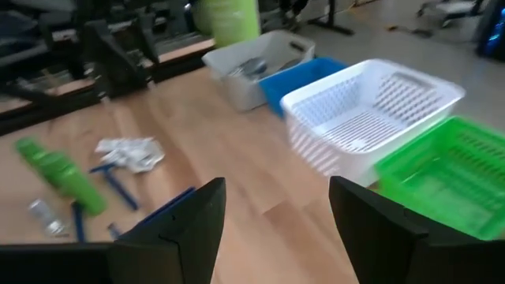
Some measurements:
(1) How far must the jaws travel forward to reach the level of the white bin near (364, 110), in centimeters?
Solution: Still 34.2 centimeters.
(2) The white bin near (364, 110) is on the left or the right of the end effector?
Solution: Should be right.
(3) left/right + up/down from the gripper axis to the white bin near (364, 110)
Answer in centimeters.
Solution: Move 17.5 centimeters to the right and 4.9 centimeters down.
